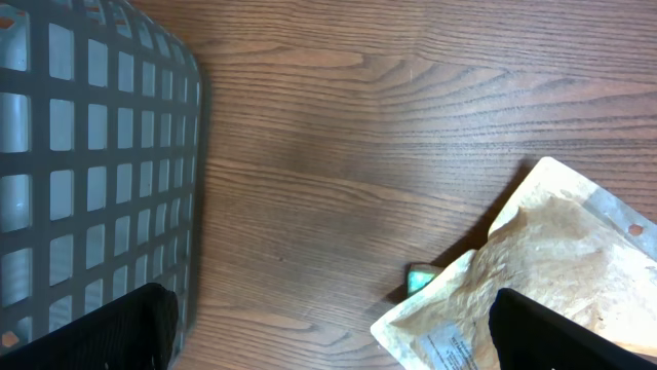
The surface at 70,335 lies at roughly 63 mm from the camera.
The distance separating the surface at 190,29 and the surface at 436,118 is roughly 268 mm.
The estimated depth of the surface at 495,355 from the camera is 250 mm.
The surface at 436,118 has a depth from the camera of 313 mm.
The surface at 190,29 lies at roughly 346 mm from the camera.
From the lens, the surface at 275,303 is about 366 mm away.
